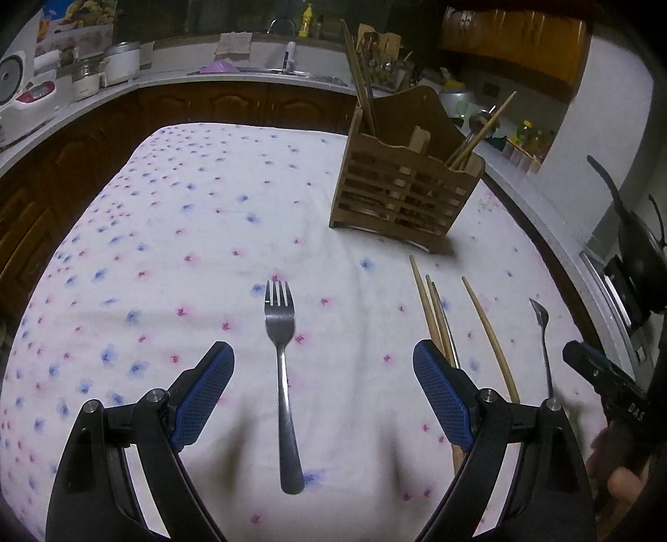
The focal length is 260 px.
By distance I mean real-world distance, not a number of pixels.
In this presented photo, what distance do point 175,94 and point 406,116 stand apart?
1.22 metres

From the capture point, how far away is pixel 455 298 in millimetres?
260

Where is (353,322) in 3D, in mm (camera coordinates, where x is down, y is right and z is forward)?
(41, 28, 215)

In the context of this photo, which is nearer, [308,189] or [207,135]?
[308,189]

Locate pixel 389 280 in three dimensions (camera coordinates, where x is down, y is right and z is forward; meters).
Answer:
(0.007, 0.069, 0.255)

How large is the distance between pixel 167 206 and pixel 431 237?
322 millimetres

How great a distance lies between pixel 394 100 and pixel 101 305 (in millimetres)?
359

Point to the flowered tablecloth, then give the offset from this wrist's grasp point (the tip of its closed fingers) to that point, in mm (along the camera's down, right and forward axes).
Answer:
(187, 233), offset (-76, -138, 108)

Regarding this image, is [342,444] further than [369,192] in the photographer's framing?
No

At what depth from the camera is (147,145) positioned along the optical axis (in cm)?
36.0

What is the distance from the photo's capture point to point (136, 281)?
18.9 cm

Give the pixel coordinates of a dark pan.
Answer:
[637,258]

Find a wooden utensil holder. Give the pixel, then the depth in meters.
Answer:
(406,190), 0.250 meters

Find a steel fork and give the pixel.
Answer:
[282, 354]

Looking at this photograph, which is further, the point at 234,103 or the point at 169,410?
the point at 234,103

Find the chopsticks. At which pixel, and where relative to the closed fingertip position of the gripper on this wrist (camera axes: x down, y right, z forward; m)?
(437, 321), offset (0.012, 0.116, 0.104)

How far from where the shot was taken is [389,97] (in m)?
0.23

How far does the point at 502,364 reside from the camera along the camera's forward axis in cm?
21.1

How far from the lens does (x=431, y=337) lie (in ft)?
0.72

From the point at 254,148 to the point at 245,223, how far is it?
21.6cm

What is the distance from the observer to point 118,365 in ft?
0.46

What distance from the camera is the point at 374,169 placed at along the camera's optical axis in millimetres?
238
